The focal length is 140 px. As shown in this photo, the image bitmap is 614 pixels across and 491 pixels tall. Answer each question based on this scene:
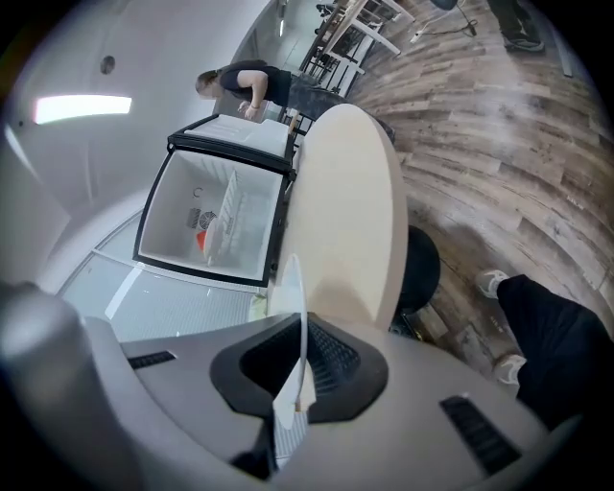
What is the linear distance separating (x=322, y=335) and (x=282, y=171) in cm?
53.9

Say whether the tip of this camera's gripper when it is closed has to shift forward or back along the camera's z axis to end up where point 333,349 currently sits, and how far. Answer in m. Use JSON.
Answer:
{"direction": "back", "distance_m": 0.032}

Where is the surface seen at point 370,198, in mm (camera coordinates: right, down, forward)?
(66, -47, 139)

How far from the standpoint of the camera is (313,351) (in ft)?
0.304

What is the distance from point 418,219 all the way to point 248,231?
3.153 ft

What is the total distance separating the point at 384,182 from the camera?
12.4 centimetres

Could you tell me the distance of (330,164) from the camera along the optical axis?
250mm

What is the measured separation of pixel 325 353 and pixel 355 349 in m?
0.028

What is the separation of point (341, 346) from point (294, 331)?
38mm

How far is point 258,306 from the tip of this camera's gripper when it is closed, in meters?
0.506

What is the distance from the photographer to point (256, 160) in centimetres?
45.1

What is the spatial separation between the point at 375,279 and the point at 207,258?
493 millimetres

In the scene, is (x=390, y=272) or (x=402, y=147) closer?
(x=390, y=272)

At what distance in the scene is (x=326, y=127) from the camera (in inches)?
12.47

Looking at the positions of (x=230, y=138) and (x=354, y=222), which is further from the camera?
(x=230, y=138)

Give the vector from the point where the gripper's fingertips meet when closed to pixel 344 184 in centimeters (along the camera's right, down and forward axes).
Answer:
(6.0, -13.7, 8.6)

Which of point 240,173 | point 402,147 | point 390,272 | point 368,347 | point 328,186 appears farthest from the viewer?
point 402,147

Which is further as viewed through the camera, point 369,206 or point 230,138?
point 230,138

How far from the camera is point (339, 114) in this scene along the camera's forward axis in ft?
0.831

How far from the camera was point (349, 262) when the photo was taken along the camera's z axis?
0.154m

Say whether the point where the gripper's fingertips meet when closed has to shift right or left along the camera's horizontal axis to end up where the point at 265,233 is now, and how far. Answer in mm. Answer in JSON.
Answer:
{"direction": "left", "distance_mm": 139}

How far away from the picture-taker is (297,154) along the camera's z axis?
22.89 inches

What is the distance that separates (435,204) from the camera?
657 mm

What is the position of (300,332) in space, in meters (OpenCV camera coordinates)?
(-0.005, 0.067, 0.099)

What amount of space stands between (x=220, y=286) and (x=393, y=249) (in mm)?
1208

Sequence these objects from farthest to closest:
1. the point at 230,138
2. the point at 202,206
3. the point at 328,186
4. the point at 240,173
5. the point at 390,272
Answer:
the point at 202,206 > the point at 240,173 > the point at 230,138 > the point at 328,186 > the point at 390,272

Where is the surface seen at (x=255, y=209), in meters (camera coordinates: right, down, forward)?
(-0.249, -0.165, 0.666)
